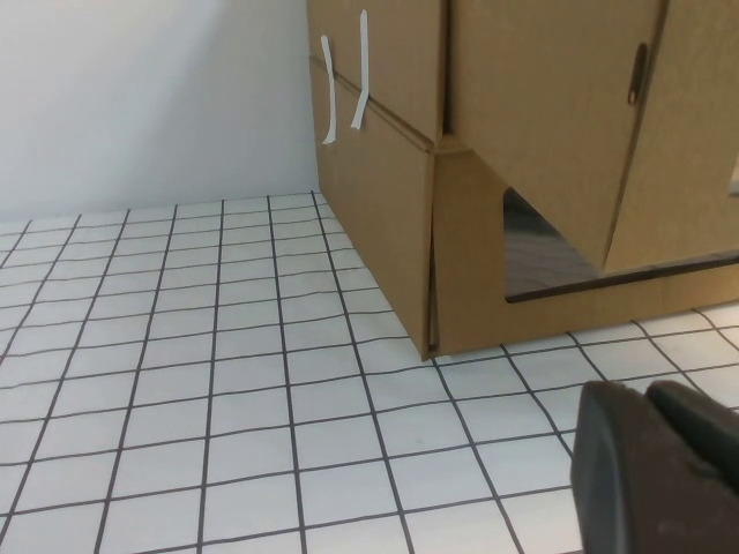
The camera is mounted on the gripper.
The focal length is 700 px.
front-most of the spot at pixel <508, 521>, the pale wall located at <150, 103>:
the spot at pixel <508, 521>
depth of the spot at pixel <454, 498>:
35.2 cm
dist the spot at pixel <454, 498> to the pale wall located at <150, 103>:
54.9 cm
the spot at pixel <97, 152> range from camera:
74.8 cm
the spot at pixel <519, 361> depth (from camera):
45.5 cm
the spot at pixel <379, 19> camera range:
46.0 cm
the spot at pixel <29, 257> observed depth:
67.4 cm
the spot at pixel <510, 60> depth (from camera):
30.5 cm
